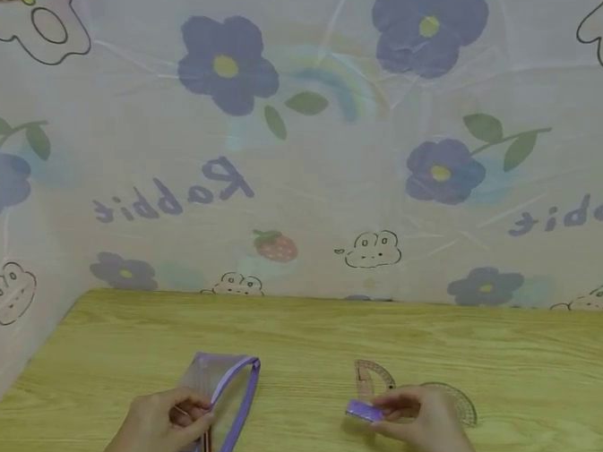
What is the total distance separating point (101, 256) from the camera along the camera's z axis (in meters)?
0.72

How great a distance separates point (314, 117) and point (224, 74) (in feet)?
0.38

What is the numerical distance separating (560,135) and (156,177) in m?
0.52

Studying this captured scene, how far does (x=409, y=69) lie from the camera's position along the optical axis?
45.9 centimetres

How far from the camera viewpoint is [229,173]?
1.909ft

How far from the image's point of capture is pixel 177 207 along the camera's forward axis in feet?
2.04

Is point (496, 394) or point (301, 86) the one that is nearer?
point (301, 86)

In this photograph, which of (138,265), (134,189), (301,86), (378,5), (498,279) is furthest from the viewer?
(138,265)

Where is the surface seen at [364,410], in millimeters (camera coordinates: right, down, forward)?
(78, 253, 507)

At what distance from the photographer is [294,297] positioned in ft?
2.49

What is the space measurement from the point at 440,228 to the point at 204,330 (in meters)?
0.42

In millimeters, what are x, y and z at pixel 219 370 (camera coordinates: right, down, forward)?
(-122, 239, 619)

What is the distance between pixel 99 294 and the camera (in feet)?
2.51

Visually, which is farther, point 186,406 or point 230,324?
point 230,324

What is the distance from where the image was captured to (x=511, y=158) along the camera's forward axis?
519mm

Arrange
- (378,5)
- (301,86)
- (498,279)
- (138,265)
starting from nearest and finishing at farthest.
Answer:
(378,5) → (301,86) → (498,279) → (138,265)

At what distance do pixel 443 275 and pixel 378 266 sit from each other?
4.16 inches

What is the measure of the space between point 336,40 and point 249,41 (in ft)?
0.31

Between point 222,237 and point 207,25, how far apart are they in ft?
1.09

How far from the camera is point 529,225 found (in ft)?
1.90

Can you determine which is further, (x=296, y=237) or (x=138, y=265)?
(x=138, y=265)

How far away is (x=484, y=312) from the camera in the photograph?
0.70m

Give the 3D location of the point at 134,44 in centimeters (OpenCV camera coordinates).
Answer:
(-18.3, -22.1, 47.2)
